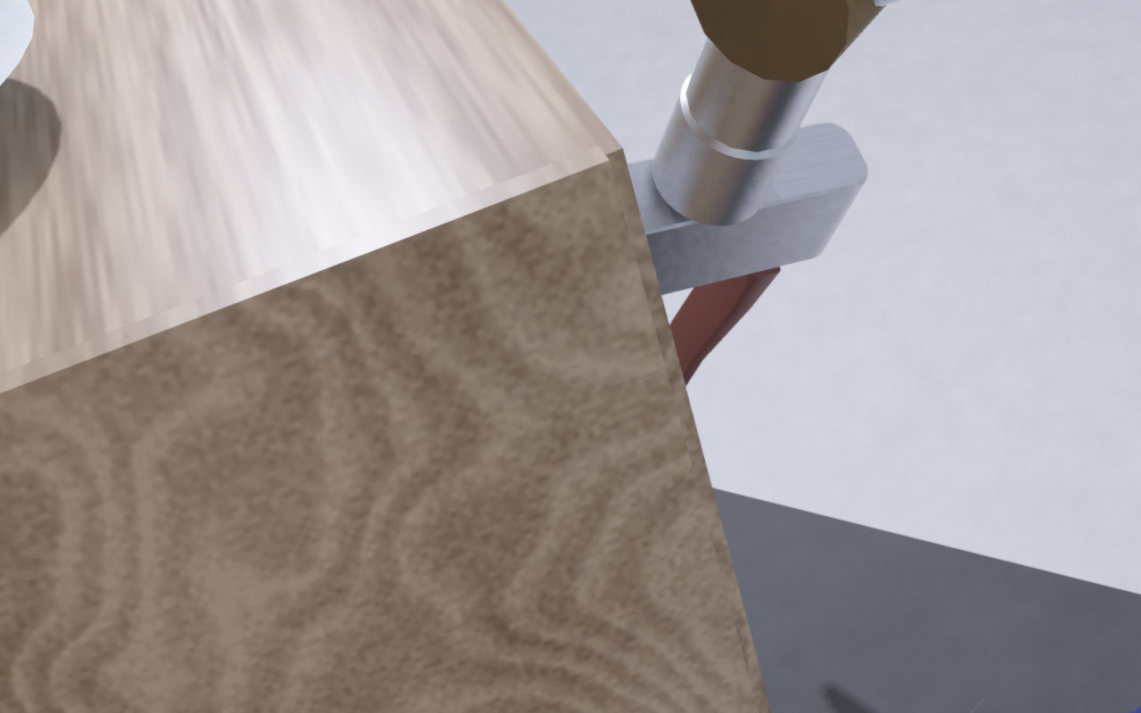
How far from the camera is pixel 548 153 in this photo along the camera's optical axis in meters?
0.289

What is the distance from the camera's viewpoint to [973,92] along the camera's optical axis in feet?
8.510

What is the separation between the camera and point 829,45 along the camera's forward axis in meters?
0.474

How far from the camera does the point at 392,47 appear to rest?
34.3cm

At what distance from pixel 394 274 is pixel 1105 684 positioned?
51.8 centimetres

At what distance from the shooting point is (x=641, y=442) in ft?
1.031

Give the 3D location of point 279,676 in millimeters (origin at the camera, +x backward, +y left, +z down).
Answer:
(-317, 56, 62)

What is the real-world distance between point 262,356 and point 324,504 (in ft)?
0.112

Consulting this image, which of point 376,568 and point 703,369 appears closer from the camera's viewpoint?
point 376,568

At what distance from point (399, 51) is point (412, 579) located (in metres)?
0.110

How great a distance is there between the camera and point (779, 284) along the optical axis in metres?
2.305

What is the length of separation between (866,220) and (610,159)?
2143 mm

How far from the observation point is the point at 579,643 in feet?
1.102

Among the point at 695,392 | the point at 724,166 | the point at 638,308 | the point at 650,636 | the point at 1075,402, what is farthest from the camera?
the point at 695,392

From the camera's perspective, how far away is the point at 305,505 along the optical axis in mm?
299

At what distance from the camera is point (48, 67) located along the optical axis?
0.384 m

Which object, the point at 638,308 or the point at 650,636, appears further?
the point at 650,636

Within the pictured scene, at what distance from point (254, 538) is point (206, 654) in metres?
0.027

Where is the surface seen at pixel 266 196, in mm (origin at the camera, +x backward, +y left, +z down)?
(-303, 56, -30)

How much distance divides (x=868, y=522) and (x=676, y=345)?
122.1cm

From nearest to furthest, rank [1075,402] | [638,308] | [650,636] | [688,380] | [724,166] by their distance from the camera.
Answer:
[638,308] → [650,636] → [724,166] → [688,380] → [1075,402]

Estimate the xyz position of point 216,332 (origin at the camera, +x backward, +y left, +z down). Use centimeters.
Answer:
(-27.5, 5.9, -0.4)

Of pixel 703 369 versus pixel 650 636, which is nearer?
pixel 650 636
